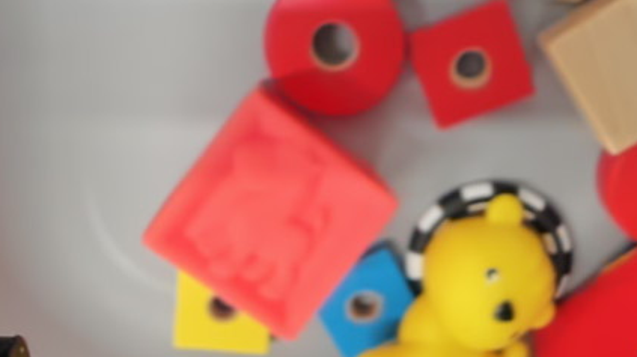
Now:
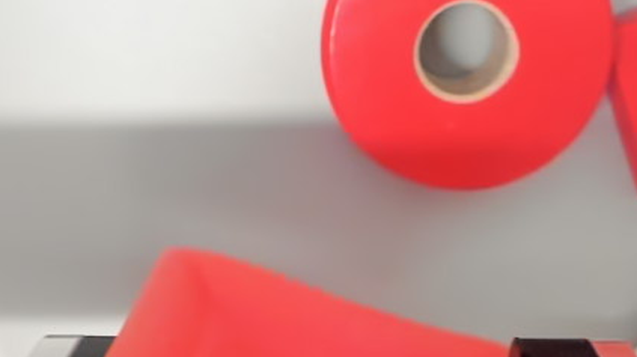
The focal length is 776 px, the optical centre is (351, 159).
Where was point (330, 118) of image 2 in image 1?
[271, 78]
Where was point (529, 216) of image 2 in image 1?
[376, 132]
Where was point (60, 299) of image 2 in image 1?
[129, 173]
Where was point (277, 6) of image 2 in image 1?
[244, 21]
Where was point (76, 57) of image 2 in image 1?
[142, 45]
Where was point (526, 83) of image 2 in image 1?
[363, 61]
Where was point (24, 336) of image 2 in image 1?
[110, 193]
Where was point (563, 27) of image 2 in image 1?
[379, 34]
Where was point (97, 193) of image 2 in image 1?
[150, 116]
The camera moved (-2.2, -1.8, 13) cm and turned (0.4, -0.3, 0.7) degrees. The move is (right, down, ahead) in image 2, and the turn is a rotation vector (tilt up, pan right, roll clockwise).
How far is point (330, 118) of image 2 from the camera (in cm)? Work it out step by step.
Match in image 1: (271, 78)
Lens distortion: small
With the camera's turn undone = (271, 78) rotated by (-0.4, 0.3, -0.7) degrees = (274, 84)
Disparity in x = 274 - 330 = -56 px
Pixels from centre = 274 - 351 = -77 px
Depth = (focal length * move right - pixels from centre * move ahead) / disparity = (776 * (-2.2) - (-77) * 13) / (-56) = (-1707.2 - (-1001)) / (-56) = -706.2 / (-56) = 12.6 cm
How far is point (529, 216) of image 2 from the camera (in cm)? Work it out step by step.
Match in image 1: (376, 132)
Lens distortion: small
With the camera's turn undone = (376, 132) rotated by (-0.4, 0.3, -0.7) degrees = (380, 137)
Disparity in x = 380 - 529 = -149 px
Pixels from centre = 380 - 351 = 29 px
Depth = (focal length * move right - pixels from centre * move ahead) / disparity = (776 * (-2.2) - 29 * 13) / (-149) = (-1707.2 - 377) / (-149) = -2084.2 / (-149) = 14.0 cm
